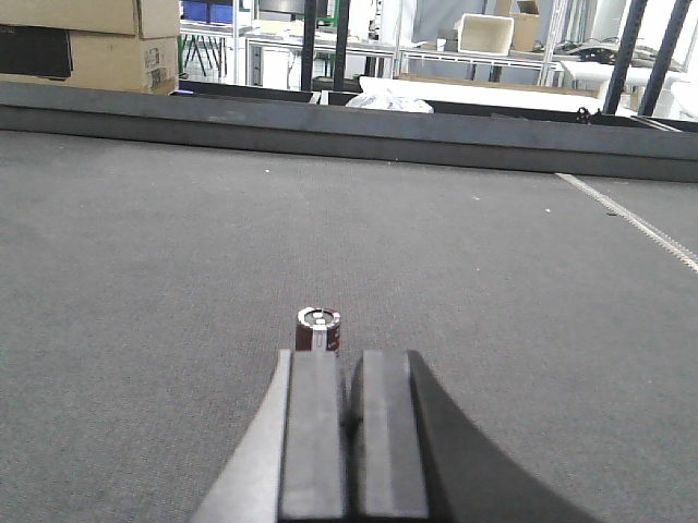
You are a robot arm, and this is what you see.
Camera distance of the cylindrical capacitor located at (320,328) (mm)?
346 millimetres

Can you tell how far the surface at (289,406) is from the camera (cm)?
9.3 centimetres

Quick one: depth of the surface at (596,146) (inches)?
35.5 inches

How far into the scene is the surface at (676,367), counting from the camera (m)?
0.411 metres

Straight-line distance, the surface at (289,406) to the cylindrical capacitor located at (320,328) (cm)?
25.4 centimetres

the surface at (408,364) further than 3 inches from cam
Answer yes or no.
Yes

